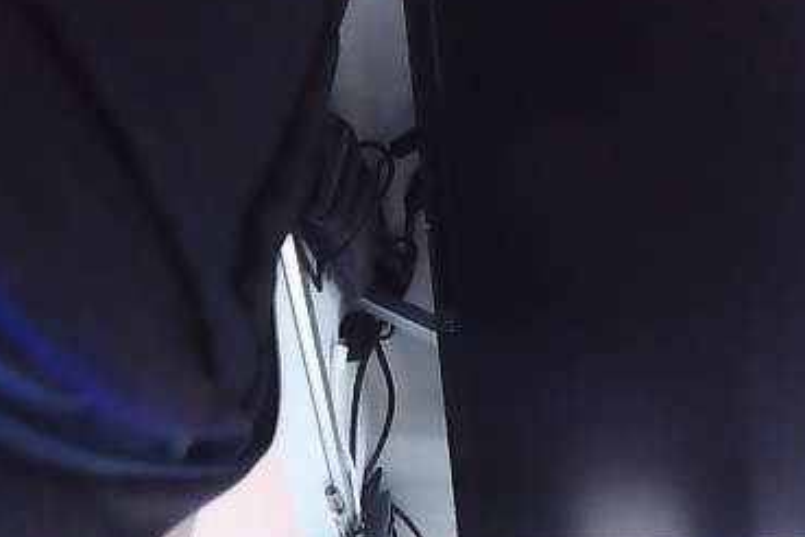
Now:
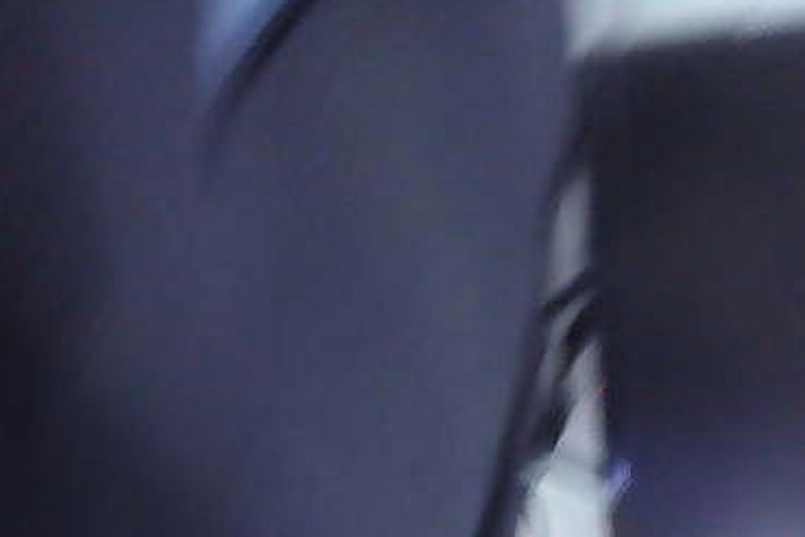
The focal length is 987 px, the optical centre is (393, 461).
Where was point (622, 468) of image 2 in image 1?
[452, 303]
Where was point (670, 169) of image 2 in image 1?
[487, 0]
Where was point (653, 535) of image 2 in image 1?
[480, 373]
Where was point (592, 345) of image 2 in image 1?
[423, 179]
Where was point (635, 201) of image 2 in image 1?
[457, 31]
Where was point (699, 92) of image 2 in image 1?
out of view
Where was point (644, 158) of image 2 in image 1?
out of view
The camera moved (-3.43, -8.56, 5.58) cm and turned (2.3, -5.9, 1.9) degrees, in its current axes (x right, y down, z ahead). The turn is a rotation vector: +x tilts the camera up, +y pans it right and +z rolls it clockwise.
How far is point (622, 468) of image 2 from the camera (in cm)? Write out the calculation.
Same point in image 1: (452, 303)
Lens distortion: small
Without the rotation = (452, 303) rotated by (-2.3, 5.9, -1.9) degrees = (550, 338)
Disparity in y = 338 − 468 = -130 px
Pixels from centre = 338 − 461 = -123 px
Depth = (focal length × move down − pixels from centre × move ahead) ÷ disparity = (987 × (-8.56) − (-123) × 5.58) ÷ (-130) = (-8448.72 − (-686.34)) ÷ (-130) = -7762.38 ÷ (-130) = 59.7 cm
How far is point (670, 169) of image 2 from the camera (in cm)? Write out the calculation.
Same point in image 1: (487, 0)
Lens distortion: small
Without the rotation = (487, 0) rotated by (-2.3, 5.9, -1.9) degrees = (574, 37)
Disparity in y = 37 − 169 = -132 px
Pixels from centre = 37 − 461 = -424 px
Depth = (focal length × move down − pixels from centre × move ahead) ÷ disparity = (987 × (-8.56) − (-424) × 5.58) ÷ (-132) = (-8448.72 − (-2365.92)) ÷ (-132) = -6082.8 ÷ (-132) = 46.1 cm
